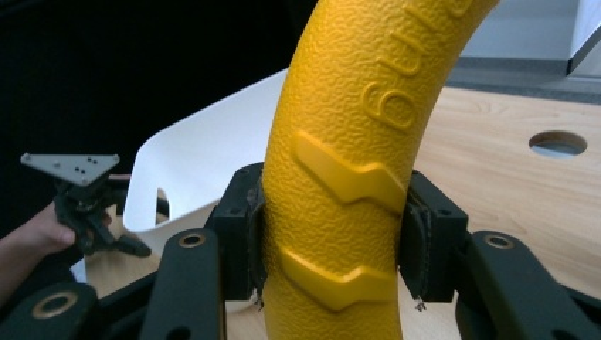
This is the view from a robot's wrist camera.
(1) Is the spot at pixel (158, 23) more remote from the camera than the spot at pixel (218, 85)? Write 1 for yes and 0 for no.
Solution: 0
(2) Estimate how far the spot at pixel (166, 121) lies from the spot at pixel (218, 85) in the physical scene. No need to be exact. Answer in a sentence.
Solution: My estimate is 26 centimeters.
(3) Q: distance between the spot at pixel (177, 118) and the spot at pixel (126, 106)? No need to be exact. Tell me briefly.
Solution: approx 19 centimeters
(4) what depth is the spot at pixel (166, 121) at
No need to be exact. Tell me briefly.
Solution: 123 centimeters or so.
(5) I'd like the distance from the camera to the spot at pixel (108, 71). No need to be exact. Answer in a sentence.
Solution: The depth is 106 centimeters.
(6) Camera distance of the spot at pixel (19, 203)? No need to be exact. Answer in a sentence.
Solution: The depth is 94 centimeters.
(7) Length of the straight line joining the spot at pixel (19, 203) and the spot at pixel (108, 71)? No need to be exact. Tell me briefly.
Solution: About 50 centimeters, straight-line.
